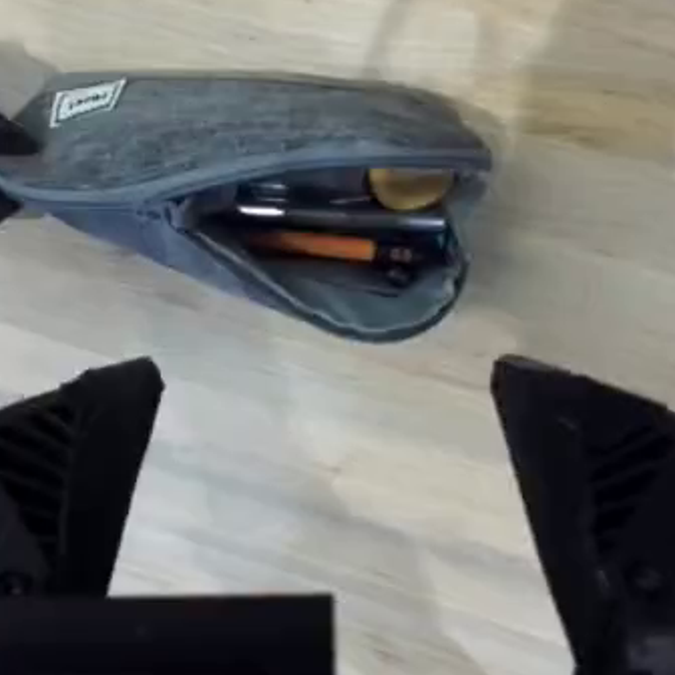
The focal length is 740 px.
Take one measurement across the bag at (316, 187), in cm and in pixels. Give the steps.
Physical size ≈ 21.4 cm
Endpoints: (52, 82), (461, 245)
Apparent size = sqrt((461 - 52)^2 + (245 - 82)^2) = 440 px
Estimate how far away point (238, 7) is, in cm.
34.9
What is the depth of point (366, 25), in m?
0.339
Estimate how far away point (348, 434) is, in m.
0.422
